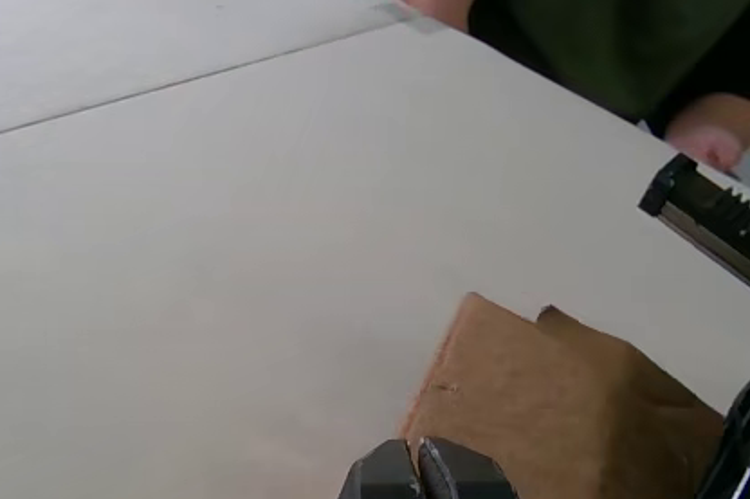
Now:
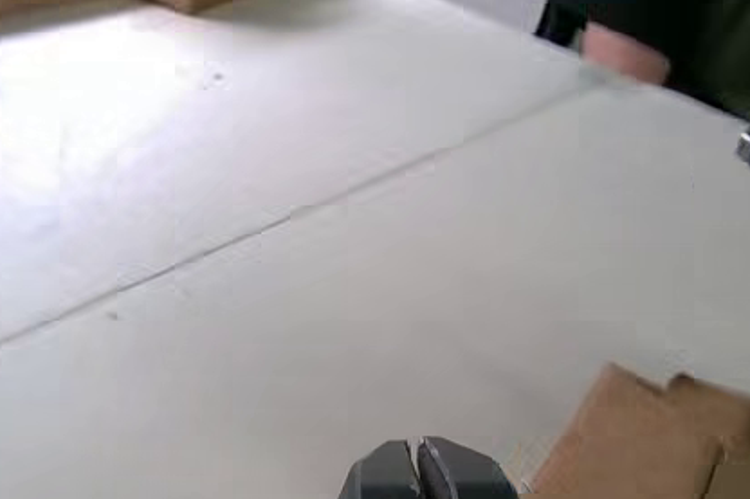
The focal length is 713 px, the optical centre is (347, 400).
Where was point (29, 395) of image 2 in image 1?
out of view
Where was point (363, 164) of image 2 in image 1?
[139, 68]
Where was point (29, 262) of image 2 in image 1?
out of view
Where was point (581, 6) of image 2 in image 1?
out of view
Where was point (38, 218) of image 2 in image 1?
out of view
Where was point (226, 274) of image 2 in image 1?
out of view
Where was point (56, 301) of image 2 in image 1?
out of view
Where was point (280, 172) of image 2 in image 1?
[30, 64]
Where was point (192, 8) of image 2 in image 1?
out of view
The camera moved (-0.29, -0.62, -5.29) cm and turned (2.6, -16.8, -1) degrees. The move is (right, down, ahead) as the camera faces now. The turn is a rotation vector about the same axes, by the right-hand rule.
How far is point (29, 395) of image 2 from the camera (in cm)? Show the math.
Same point in image 1: out of view, so can't triangulate
Depth by eye ~ 24.2 cm
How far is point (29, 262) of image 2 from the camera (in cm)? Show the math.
Same point in image 1: out of view, so can't triangulate
Depth by eye ~ 29.7 cm
